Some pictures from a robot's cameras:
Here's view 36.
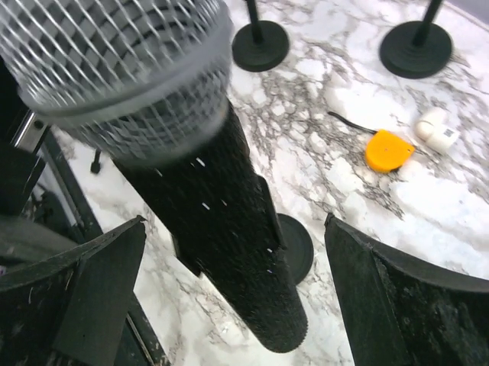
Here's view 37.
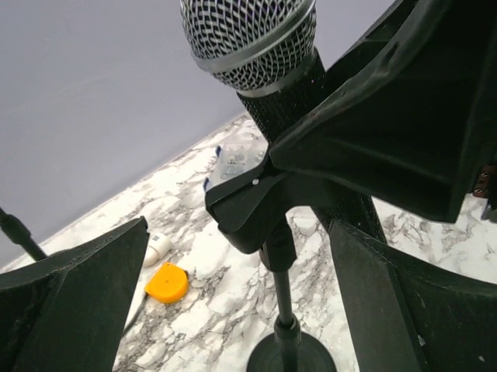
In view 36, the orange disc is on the right.
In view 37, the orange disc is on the left.
